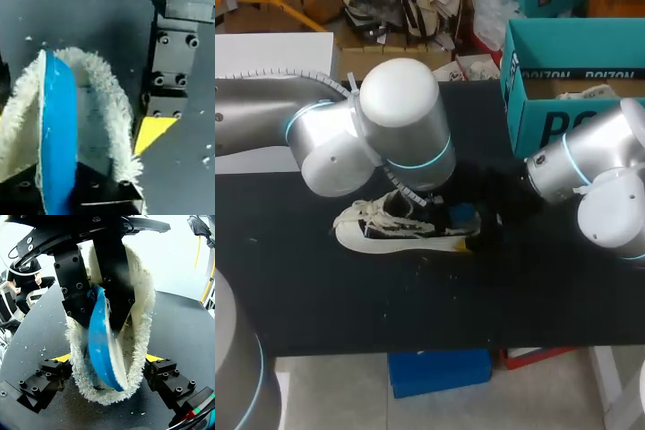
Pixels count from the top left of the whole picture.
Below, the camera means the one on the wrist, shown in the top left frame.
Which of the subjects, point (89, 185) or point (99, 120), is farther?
point (99, 120)

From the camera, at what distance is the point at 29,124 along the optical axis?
11.0 centimetres

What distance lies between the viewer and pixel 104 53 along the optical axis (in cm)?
16.0

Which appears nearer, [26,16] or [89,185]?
[89,185]

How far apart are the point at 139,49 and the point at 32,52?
80 millimetres

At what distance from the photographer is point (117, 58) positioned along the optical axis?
0.523 ft

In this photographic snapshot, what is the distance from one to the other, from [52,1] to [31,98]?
0.320 feet

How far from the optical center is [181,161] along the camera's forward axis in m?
0.154

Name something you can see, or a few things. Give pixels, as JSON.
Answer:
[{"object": "blue insole", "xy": [58, 142]}]

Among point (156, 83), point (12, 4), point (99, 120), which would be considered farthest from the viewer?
point (12, 4)

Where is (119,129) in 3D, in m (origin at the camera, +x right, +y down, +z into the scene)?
(0.007, 0.011, 0.117)

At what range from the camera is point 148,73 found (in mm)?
106

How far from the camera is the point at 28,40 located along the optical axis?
0.529ft

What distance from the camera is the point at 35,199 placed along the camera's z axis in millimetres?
77

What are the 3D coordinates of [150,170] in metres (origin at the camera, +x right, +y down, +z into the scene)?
(0.032, 0.045, 0.154)

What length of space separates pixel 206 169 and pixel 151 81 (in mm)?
94

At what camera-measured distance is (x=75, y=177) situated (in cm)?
9.5

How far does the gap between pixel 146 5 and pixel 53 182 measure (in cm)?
14.4
